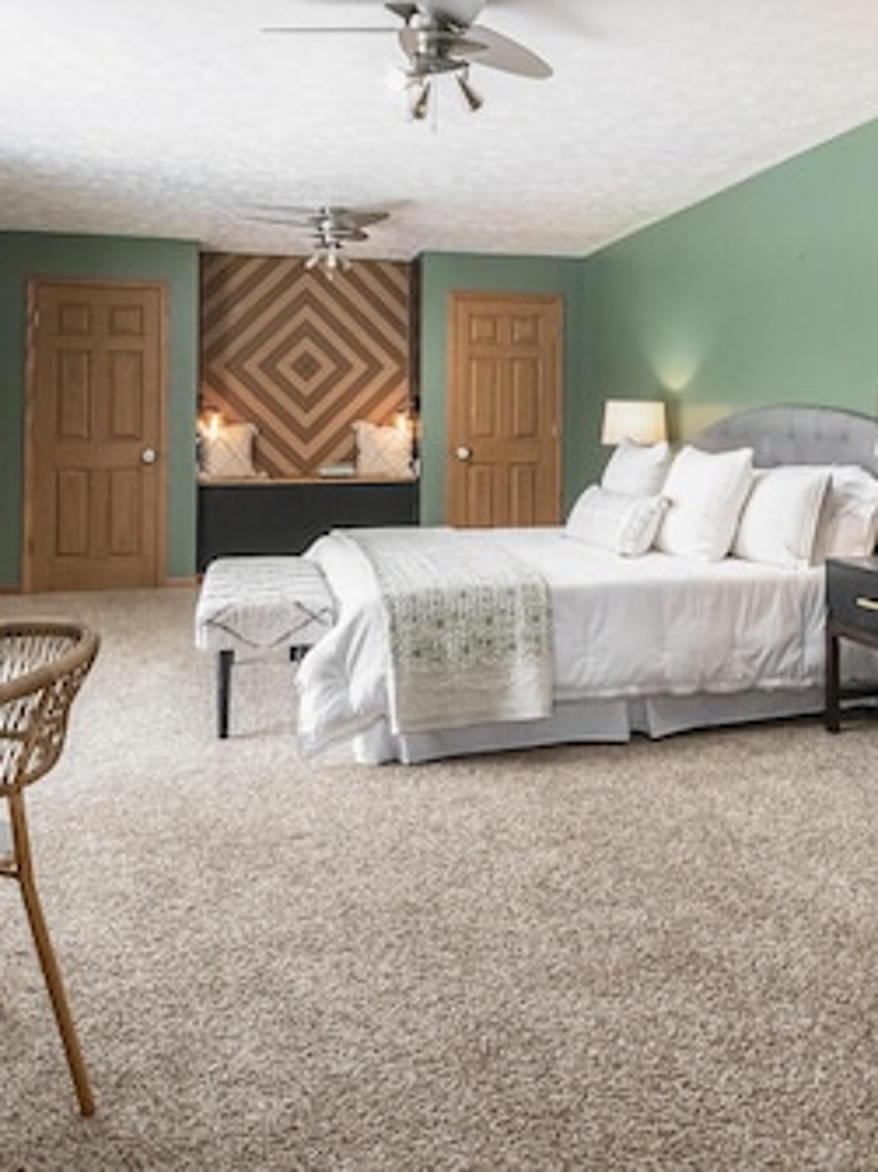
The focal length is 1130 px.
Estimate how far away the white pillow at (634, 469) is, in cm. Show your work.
Edge pixels: (603, 469), (668, 469)
Physical span ≈ 34.0 cm
Apparent span = 668 − 603 = 65 px
Distance from the camera = focal length × physical span / apparent span = 1130 × 34.0 / 65 = 591.1 cm
